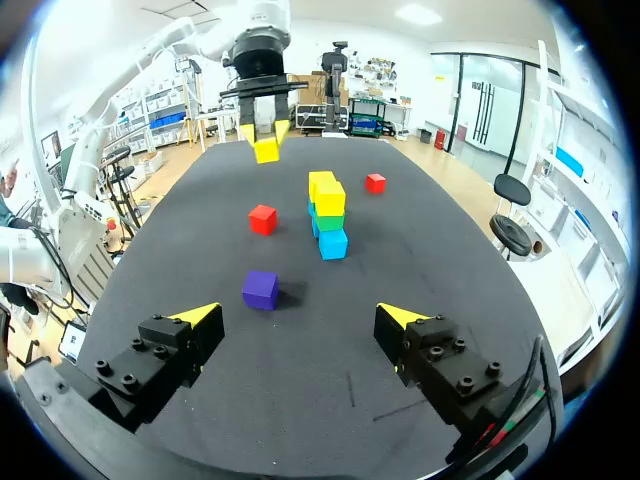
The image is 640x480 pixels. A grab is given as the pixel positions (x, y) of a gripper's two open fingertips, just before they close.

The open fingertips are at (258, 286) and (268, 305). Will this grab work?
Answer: No

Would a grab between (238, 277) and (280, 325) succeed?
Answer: Yes

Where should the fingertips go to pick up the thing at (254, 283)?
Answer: [[232, 285], [298, 300]]

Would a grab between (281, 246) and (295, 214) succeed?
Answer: No

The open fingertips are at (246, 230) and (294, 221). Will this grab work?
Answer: No

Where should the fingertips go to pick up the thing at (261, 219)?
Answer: [[242, 227], [285, 221]]

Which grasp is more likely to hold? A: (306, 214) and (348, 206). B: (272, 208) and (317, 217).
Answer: A

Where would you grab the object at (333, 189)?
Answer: [[297, 209], [351, 201]]

